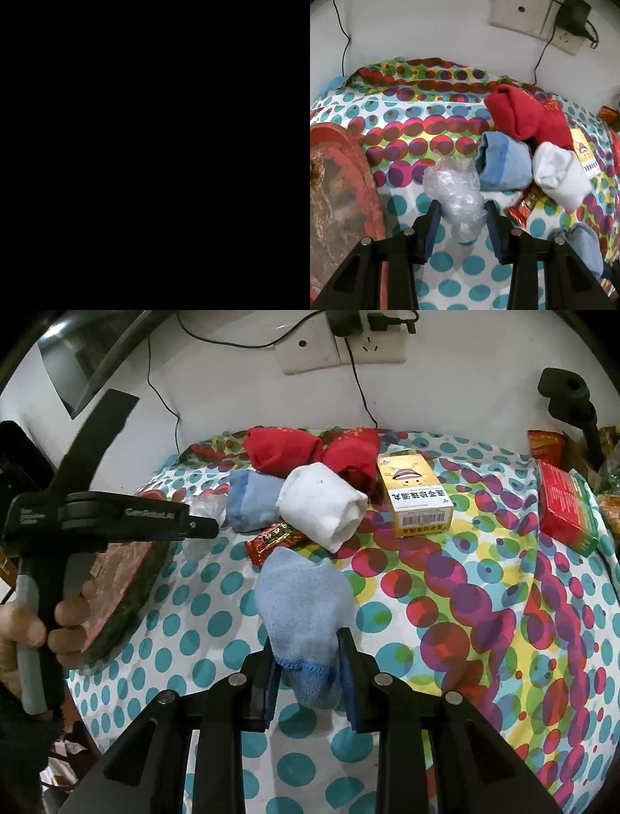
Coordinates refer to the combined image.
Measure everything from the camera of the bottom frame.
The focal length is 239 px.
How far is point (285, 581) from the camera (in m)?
0.110
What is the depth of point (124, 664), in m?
0.187
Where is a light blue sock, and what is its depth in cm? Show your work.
Pixel: (302, 605)
Edge pixels: (291, 689), (311, 561)
Apparent span = sqrt((311 - 291)**2 + (689 - 561)**2) = 130 px
True span ~ 6.2 cm
Distance from the camera = focal length * true span / apparent span = 239 * 6.2 / 130 = 11.4 cm
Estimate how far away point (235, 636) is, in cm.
17.6
